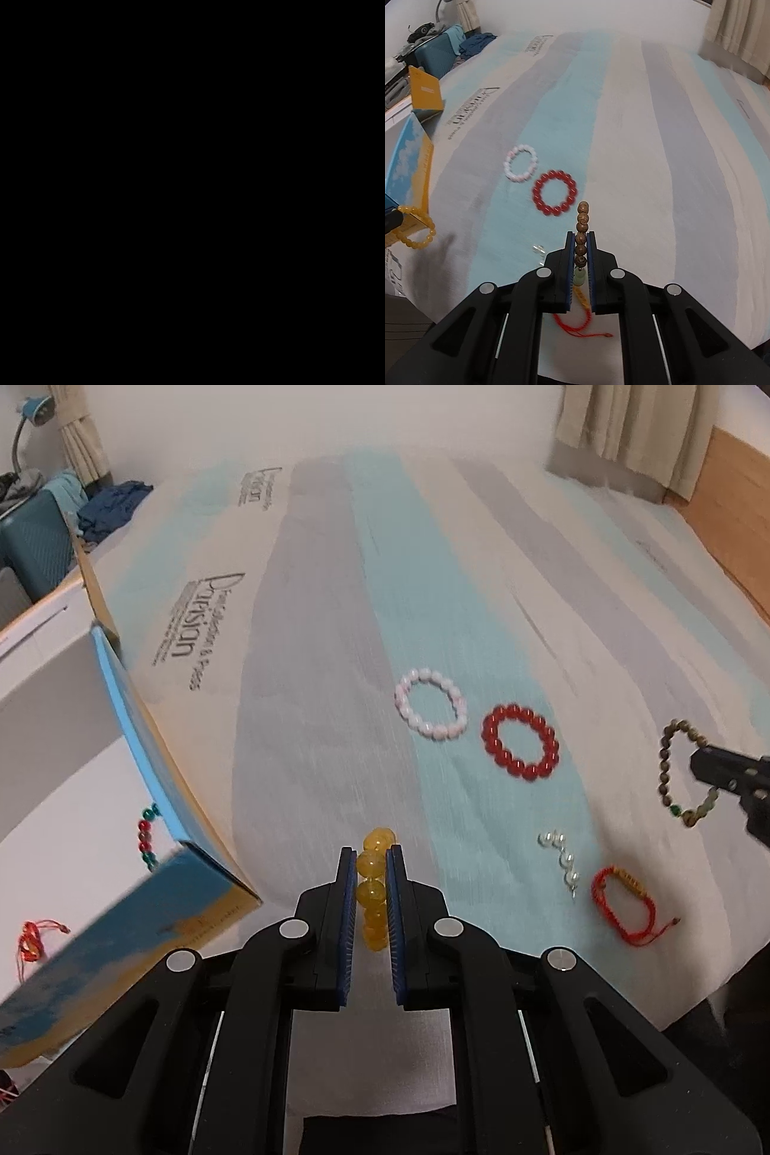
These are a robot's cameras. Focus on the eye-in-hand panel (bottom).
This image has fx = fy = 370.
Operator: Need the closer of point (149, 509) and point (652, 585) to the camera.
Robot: It's point (652, 585).
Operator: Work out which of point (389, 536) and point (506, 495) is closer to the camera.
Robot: Point (389, 536) is the nearer one.
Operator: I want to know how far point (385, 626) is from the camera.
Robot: Roughly 38.5 cm.
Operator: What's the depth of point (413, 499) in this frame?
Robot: About 62.9 cm.
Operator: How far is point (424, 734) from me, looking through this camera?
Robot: Maybe 30.5 cm.
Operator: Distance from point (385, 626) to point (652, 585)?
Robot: About 64.2 cm, straight-line.
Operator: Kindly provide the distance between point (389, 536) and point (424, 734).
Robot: That's roughly 43.2 cm.
